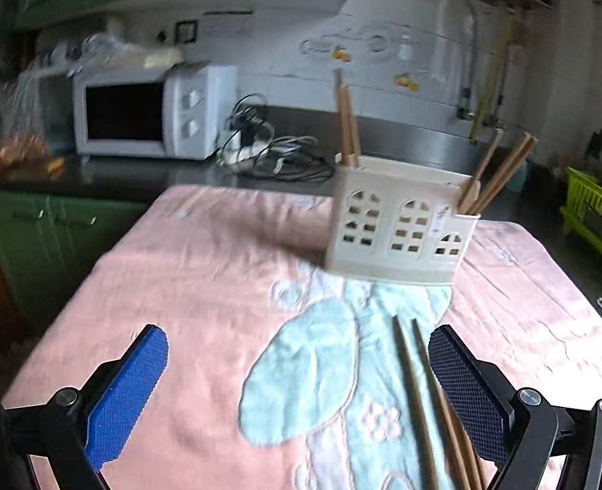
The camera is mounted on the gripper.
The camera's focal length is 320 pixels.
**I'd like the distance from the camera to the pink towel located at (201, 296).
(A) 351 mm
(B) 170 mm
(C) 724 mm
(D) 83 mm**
A

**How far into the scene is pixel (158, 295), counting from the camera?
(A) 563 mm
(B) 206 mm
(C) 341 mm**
C

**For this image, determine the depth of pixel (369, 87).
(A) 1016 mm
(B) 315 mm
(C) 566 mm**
A

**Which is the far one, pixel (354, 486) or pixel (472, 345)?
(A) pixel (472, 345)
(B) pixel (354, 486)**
A

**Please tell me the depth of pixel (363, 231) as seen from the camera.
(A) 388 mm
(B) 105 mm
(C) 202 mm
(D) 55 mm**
A

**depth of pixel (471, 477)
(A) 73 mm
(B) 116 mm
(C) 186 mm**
C

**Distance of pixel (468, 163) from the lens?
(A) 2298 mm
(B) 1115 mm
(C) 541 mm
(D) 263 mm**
B

